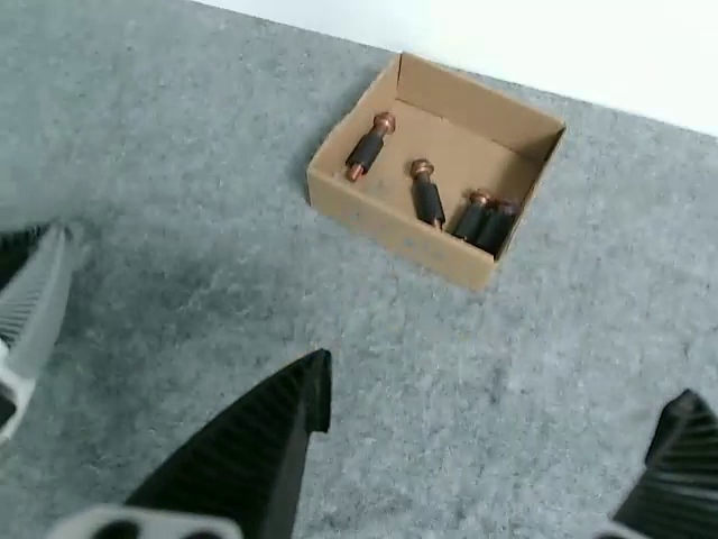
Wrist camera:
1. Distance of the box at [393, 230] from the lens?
about 37.2 centimeters
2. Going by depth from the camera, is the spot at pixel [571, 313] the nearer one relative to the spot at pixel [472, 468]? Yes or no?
no
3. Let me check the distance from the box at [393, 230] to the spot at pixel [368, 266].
about 3.7 centimeters
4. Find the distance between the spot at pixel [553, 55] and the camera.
about 45.6 centimeters
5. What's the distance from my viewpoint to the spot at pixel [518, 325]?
about 37.6 centimeters
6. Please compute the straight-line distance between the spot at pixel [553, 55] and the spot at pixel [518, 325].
about 25.2 centimeters
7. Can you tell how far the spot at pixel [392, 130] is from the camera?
about 44.2 centimeters
